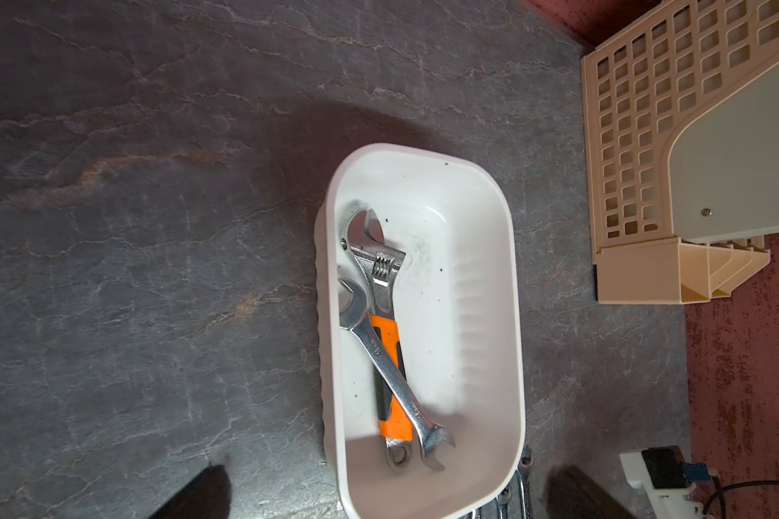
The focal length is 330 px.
how far is the broad silver open-end spanner near (354,315) away from the gripper tips
Answer in cm. 16.4 cm
